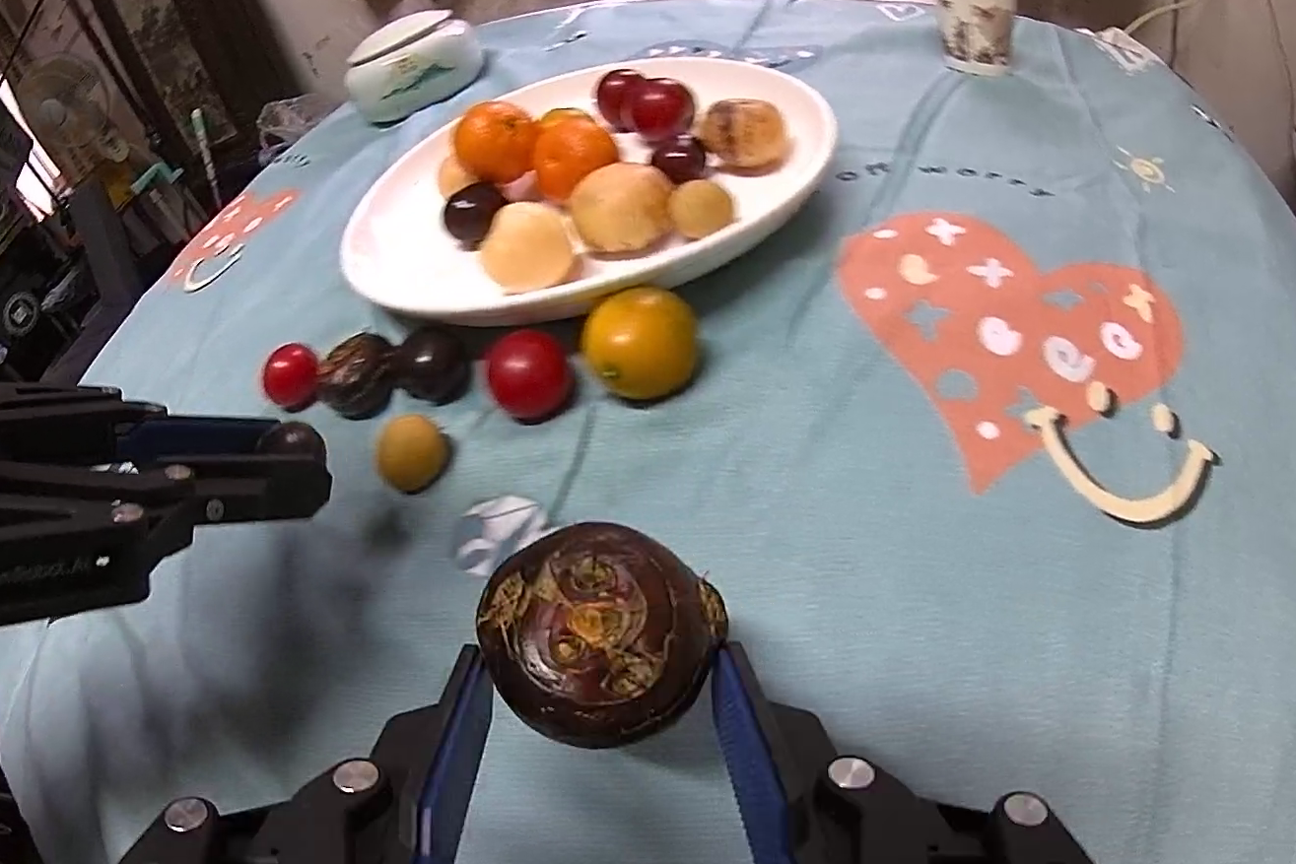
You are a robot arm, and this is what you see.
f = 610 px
* **the small tan-yellow round fruit at x=414, y=452 width, estimated:** 2.7 cm
* **more remote of the small tan-yellow round fruit at x=414, y=452 and the white plate:** the white plate
* **the big orange at x=573, y=145 depth (from camera):** 24.2 cm
